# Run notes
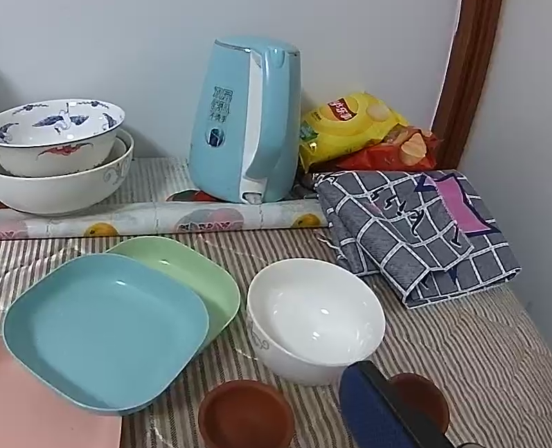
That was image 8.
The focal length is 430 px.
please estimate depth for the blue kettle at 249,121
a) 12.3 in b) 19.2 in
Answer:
b)
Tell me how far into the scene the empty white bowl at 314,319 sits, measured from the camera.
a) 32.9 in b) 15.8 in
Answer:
b)
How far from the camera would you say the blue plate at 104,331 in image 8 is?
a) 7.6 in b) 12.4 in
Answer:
b)
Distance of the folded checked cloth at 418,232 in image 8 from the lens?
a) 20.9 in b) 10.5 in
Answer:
a)
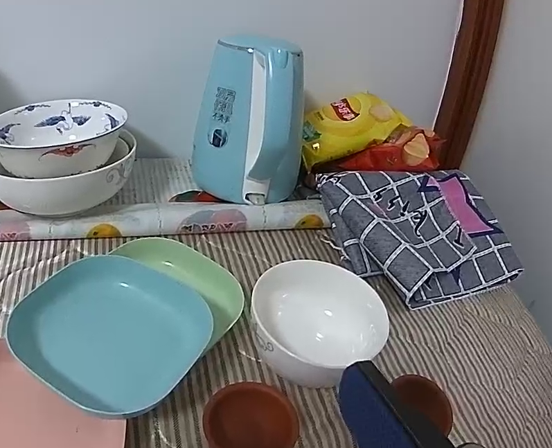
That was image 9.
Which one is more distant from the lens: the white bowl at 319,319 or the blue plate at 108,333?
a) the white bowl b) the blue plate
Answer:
a)
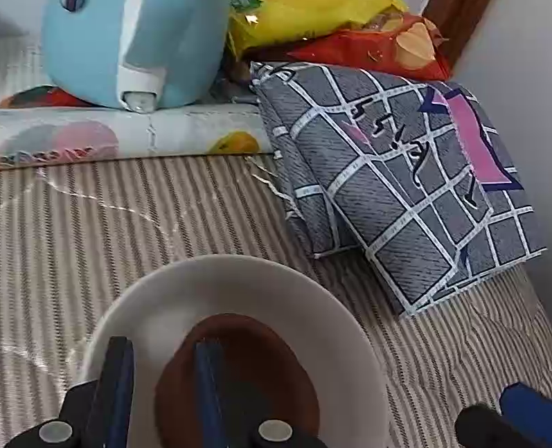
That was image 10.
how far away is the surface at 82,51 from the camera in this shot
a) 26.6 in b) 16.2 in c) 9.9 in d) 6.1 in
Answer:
c)
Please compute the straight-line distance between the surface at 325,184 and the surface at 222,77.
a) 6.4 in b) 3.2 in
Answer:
a)
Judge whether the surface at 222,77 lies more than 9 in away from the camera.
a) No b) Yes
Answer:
b)
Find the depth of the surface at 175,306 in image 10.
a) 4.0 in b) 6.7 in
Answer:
b)
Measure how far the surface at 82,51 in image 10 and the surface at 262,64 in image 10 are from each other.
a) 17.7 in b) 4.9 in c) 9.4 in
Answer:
b)
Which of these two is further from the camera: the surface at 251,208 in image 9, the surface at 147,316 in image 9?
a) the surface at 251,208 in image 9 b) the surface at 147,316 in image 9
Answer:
a)
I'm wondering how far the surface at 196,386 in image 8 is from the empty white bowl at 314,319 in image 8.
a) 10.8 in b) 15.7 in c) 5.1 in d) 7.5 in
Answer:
c)
